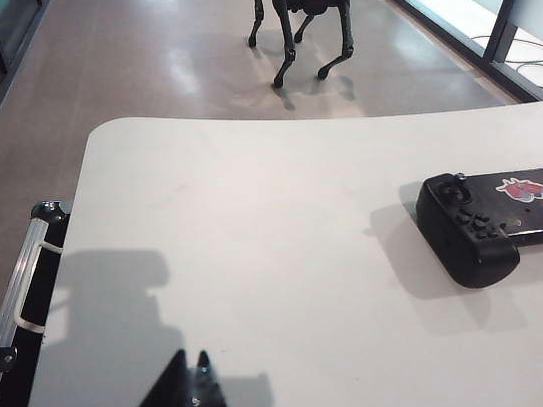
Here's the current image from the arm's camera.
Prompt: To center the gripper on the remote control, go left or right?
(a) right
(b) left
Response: a

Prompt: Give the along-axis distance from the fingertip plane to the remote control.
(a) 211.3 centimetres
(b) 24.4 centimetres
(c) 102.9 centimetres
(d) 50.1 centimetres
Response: b

